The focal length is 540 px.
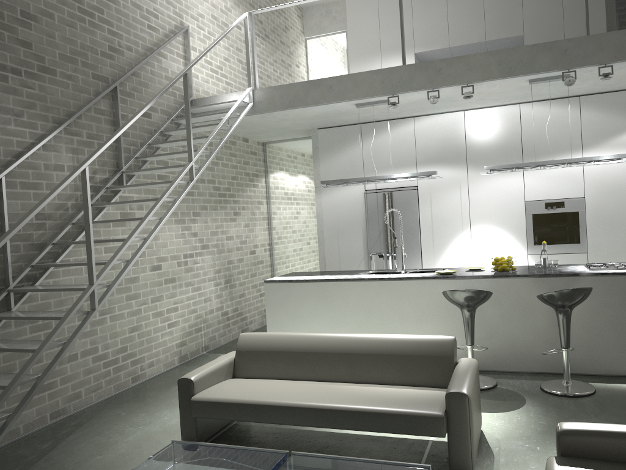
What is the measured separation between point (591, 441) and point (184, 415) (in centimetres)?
269

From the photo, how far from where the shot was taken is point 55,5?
502cm

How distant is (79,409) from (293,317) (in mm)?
2361

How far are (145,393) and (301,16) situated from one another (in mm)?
8309

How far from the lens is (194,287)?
693 cm

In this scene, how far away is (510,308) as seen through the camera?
538 centimetres

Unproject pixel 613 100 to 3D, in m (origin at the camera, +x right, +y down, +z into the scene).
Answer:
(3.68, -1.64, 6.64)

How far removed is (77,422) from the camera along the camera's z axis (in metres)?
4.73

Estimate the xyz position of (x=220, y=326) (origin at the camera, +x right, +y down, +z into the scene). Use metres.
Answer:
(-1.28, 1.26, 7.47)

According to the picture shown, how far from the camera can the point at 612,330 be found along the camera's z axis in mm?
5062

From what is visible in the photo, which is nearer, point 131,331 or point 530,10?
point 131,331

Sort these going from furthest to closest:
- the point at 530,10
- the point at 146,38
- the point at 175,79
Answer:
the point at 530,10, the point at 146,38, the point at 175,79

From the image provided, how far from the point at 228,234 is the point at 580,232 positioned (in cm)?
469

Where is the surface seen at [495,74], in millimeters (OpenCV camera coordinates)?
(1919, -1681, 5701)

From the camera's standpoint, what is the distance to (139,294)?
5.91 metres

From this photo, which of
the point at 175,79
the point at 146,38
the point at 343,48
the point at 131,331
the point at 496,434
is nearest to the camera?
the point at 496,434

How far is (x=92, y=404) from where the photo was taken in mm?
5171

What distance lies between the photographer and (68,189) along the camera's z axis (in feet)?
16.6

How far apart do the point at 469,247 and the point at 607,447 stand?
4880mm

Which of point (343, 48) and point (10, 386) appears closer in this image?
point (10, 386)

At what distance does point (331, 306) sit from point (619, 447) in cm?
371

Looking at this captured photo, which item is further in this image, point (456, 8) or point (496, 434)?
point (456, 8)

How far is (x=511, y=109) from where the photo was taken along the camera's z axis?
706cm
